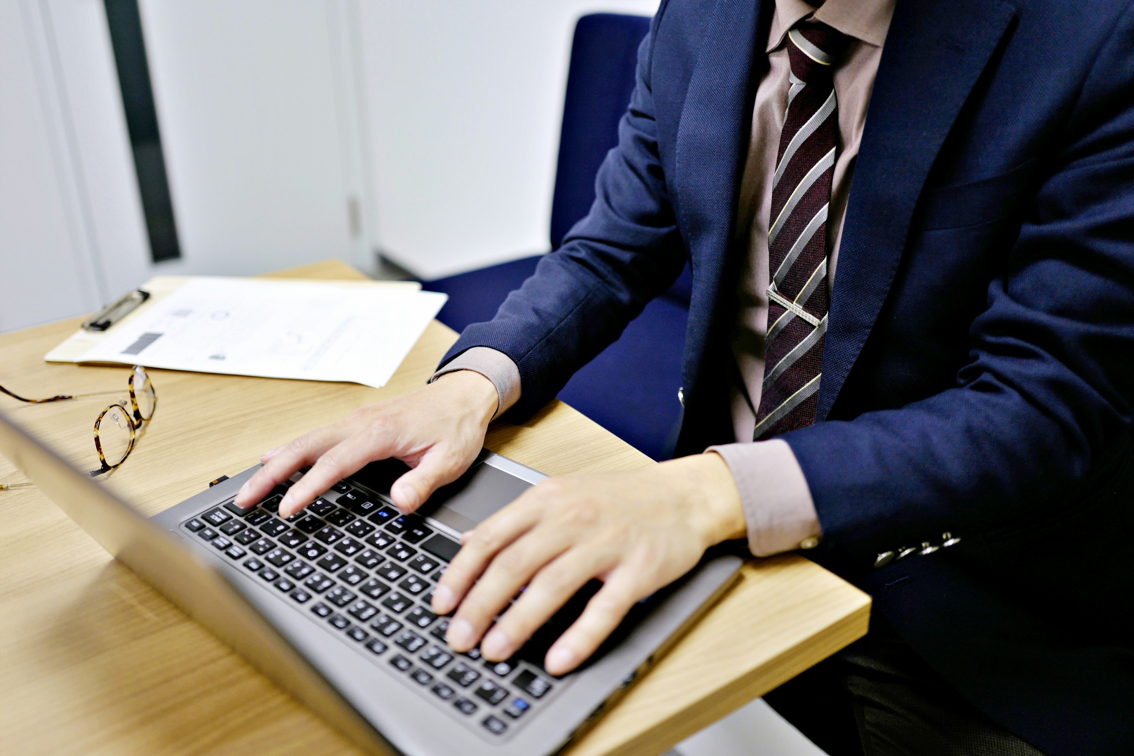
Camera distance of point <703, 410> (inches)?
35.0 inches

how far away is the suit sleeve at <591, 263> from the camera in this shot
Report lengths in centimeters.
85.3 centimeters

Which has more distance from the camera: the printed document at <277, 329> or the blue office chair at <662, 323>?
The blue office chair

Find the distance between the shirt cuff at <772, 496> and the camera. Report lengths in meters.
0.605 meters

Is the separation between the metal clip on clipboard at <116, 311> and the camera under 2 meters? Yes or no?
Yes

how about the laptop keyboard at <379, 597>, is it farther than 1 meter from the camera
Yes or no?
No

